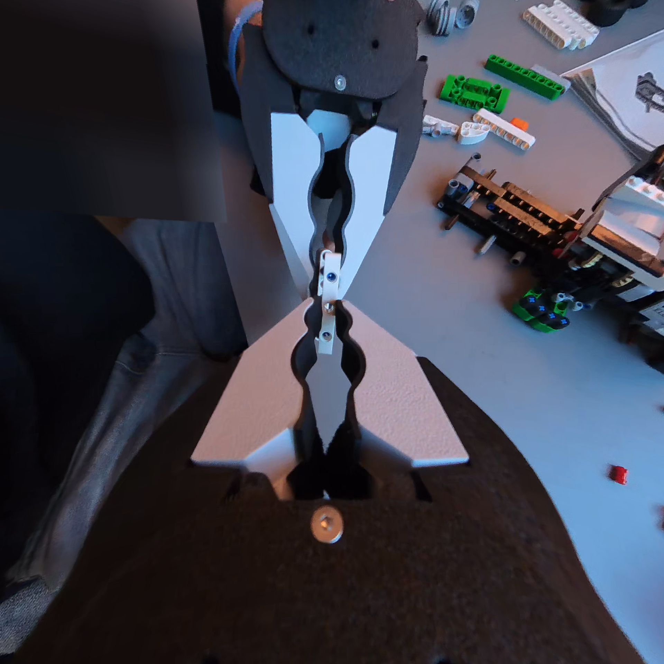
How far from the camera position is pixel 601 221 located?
6.05 inches

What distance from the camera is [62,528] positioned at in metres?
0.269

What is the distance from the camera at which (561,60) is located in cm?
26.1

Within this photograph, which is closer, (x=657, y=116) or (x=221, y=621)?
(x=221, y=621)

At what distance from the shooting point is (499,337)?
20.3 cm

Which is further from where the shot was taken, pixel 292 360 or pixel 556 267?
pixel 556 267

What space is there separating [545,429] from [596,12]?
388mm

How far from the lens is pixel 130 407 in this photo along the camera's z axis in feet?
0.997

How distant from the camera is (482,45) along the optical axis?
0.885 ft

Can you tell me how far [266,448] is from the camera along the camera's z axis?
0.066 metres

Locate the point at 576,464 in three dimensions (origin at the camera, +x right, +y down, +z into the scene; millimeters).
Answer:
(158, 86, 181)

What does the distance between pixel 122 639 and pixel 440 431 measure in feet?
0.219

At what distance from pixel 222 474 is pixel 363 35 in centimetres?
18.5

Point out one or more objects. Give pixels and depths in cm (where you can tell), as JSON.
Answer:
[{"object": "grey table", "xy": [449, 377]}, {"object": "thin white beam", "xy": [326, 341], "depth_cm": 15.2}, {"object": "booklet", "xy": [628, 90], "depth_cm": 24.2}]

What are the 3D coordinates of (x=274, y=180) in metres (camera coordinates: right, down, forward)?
(-0.029, -0.078, 0.142)

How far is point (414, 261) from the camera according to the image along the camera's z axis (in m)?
0.221

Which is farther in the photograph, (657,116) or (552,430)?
(657,116)

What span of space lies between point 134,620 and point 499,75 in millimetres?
402
